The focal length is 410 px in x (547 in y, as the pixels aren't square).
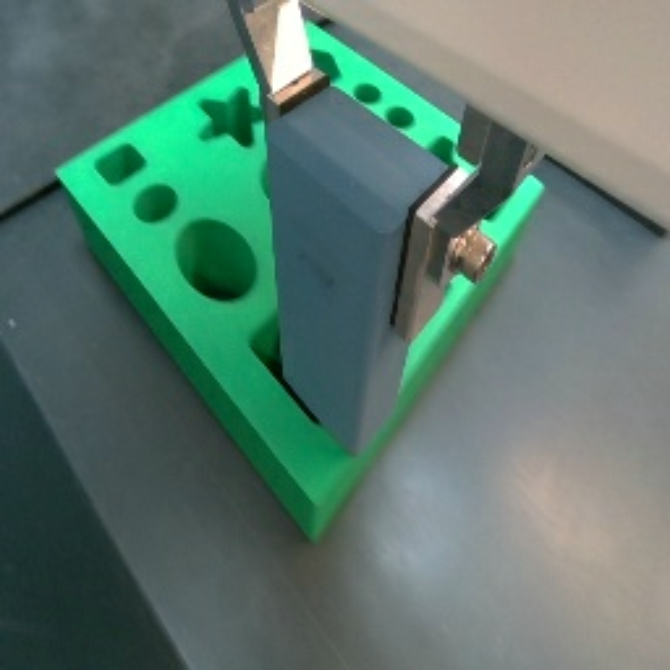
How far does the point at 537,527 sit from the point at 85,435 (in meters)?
0.26

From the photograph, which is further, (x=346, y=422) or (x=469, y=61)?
(x=346, y=422)

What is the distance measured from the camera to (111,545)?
20.6 cm

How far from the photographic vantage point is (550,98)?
6.5 centimetres

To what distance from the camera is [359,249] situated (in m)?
0.11

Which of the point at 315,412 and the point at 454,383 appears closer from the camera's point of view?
the point at 315,412

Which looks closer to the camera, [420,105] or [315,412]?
[315,412]

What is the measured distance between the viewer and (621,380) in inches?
10.67

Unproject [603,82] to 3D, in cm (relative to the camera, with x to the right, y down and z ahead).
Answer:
(4.1, -2.8, 6.0)

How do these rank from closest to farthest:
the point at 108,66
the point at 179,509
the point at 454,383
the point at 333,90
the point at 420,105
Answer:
the point at 333,90, the point at 179,509, the point at 454,383, the point at 420,105, the point at 108,66

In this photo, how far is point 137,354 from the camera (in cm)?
25.9

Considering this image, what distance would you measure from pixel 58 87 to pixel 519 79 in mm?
362

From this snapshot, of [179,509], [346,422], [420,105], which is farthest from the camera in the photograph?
[420,105]

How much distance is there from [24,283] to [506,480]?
1.072 feet

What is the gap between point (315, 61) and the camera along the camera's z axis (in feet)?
1.16

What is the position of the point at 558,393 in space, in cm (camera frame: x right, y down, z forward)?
(15.0, 2.7, 26.4)

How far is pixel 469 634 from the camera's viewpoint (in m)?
0.20

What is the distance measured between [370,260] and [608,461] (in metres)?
0.22

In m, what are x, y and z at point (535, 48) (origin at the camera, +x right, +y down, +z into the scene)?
(0.033, -0.034, 0.064)

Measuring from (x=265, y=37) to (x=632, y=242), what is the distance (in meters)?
0.34

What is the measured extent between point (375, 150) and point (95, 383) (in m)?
0.21

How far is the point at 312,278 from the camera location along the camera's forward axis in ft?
0.45

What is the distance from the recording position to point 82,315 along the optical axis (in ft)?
0.88
